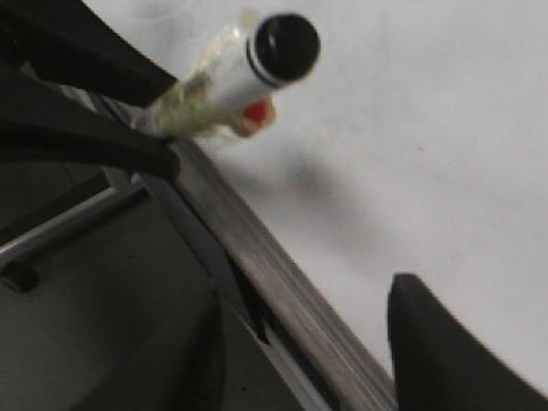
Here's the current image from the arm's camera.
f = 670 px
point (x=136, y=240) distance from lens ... 134.4 cm.
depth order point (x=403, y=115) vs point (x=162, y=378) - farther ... Point (x=403, y=115).
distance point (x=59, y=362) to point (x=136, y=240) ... 25.5 cm.
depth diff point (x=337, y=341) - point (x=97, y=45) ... 3.9 cm.
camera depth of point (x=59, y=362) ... 123.3 cm.
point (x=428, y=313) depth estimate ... 9.7 cm.
